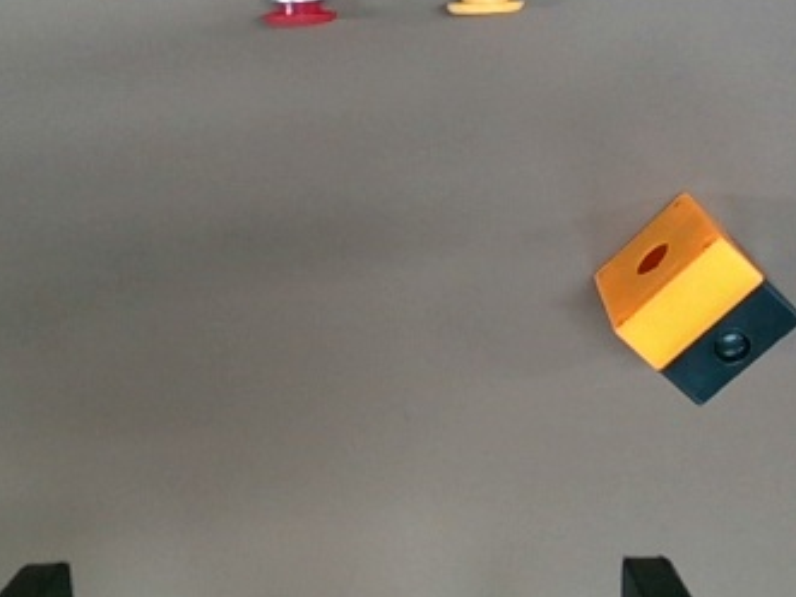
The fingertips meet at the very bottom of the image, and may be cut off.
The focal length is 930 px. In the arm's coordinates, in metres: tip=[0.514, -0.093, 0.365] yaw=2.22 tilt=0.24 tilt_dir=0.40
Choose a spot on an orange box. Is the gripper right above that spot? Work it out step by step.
Orange box: pixel (693, 294)
Spot straight below the gripper: (421, 118)
Offset right in the picture ~ 0.138 m
Offset up in the picture ~ -0.075 m
Picture right, in the arm's axes = (cos(yaw), sin(yaw)) = (cos(2.22), sin(2.22)) = (-0.605, 0.797)
Picture up, in the arm's axes = (-sin(yaw), cos(yaw)) = (-0.797, -0.605)
Move = offset right * picture right + offset up * picture up = 0.138 * (-0.605, 0.797) + (-0.075) * (-0.797, -0.605) = (-0.024, 0.155) m
Target = tip + move = (0.514, -0.093) + (-0.024, 0.155) = (0.490, 0.062) m
Distance to move = sqrt((-0.024)**2 + 0.155**2) = 0.157 m
Lined up (within 0.02 m)? 0.157 >= 0.02, so no
